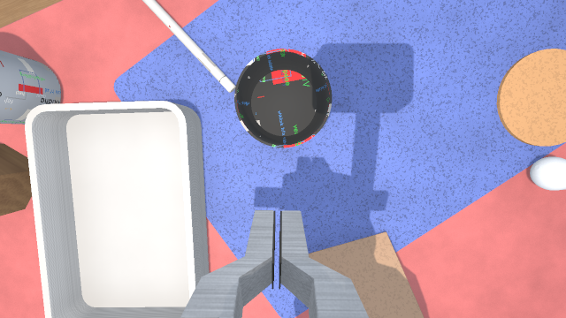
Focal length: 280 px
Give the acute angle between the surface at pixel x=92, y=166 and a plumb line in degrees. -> 90 degrees
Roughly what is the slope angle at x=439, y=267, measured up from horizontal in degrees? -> 0 degrees
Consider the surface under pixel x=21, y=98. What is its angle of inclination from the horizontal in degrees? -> 90 degrees
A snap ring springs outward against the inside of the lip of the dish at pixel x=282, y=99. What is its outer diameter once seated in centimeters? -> 8 centimetres
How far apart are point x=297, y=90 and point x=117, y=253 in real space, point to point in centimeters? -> 26 centimetres
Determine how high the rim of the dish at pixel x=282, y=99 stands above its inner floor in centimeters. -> 3 centimetres
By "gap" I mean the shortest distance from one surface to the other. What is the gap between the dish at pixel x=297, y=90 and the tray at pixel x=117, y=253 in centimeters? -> 4 centimetres
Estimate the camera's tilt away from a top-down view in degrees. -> 5 degrees
